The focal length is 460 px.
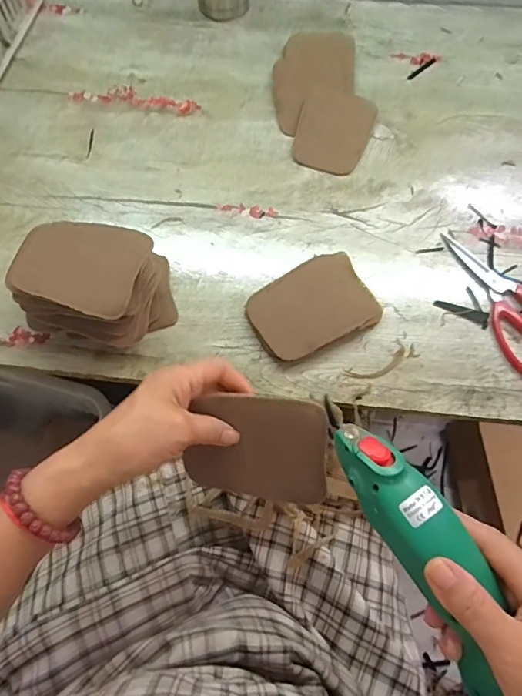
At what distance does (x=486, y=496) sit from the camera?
85.4 centimetres

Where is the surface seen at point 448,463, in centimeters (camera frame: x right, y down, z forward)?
(38.7, 23.9, 95.4)

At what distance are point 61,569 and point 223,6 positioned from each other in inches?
29.55

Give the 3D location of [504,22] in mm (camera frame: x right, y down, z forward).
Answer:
(351, -468, 666)

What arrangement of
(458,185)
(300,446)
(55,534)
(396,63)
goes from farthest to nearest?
(396,63) > (458,185) > (300,446) > (55,534)

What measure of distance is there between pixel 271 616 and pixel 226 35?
28.54 inches

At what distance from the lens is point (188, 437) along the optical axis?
0.312 metres

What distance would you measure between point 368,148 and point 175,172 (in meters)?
0.241

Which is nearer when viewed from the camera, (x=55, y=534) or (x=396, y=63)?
(x=55, y=534)

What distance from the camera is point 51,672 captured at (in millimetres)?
372

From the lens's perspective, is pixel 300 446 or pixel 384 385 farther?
pixel 384 385

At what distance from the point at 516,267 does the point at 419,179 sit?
15.4cm

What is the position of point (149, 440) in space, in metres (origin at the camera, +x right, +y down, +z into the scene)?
(-0.072, 0.060, 0.298)

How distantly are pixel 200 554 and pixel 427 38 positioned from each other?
72.8 centimetres

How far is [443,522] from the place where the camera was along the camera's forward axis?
0.281 meters

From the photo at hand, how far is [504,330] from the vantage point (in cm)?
48.1

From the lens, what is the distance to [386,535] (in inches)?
11.33

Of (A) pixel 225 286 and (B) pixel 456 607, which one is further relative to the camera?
(A) pixel 225 286

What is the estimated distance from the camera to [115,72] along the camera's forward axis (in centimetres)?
62.4

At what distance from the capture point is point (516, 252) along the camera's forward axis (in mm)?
518

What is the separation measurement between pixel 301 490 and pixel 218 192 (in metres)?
0.364

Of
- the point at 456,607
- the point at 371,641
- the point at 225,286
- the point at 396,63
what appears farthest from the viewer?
the point at 396,63

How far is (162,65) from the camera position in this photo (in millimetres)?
631
